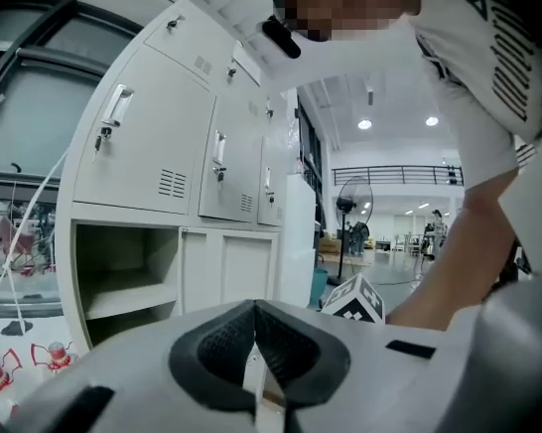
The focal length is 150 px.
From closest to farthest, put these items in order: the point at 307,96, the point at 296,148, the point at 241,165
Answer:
the point at 241,165
the point at 296,148
the point at 307,96

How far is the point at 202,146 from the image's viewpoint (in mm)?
385

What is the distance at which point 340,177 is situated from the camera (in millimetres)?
6123

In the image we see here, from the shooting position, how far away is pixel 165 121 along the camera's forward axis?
28.3 centimetres

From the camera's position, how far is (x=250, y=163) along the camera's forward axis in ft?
1.919

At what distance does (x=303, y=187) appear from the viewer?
1.011 metres

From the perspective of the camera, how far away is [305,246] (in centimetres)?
110.1

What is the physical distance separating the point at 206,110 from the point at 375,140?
748.6cm

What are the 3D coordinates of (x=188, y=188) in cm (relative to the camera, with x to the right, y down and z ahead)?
(-21.3, -7.6, 35.1)

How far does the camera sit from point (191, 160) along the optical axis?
0.356m

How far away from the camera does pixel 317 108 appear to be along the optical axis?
4311mm

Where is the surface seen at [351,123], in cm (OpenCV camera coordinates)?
(316.4, -357.0, 505.4)

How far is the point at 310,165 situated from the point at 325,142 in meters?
2.381

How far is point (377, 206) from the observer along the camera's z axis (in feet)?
18.984

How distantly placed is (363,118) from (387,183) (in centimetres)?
261.1

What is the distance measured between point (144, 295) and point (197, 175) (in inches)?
15.20

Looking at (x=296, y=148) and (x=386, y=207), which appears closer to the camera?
(x=296, y=148)

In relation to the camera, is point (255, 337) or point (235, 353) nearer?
point (235, 353)

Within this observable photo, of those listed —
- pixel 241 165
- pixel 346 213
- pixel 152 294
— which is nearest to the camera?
pixel 152 294

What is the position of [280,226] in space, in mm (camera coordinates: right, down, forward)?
(53, 57, 829)

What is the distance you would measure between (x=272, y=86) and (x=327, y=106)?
4919 millimetres

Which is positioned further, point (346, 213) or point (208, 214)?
point (346, 213)

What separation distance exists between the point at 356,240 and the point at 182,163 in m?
5.764
